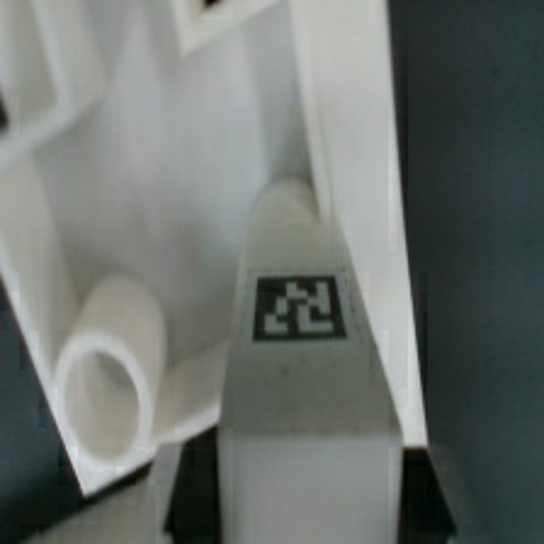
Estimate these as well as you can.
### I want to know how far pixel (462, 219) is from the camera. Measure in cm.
roughly 15.3 cm

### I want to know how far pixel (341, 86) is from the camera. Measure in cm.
roughly 11.1 cm

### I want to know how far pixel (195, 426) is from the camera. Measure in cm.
roughly 14.1 cm

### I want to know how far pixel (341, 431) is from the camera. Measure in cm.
roughly 6.6 cm

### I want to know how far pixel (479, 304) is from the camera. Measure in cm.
roughly 16.2 cm

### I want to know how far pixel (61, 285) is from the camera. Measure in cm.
roughly 14.5 cm

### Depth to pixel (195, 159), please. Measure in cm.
roughly 14.2 cm

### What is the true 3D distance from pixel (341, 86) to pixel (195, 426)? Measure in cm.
roughly 8.5 cm

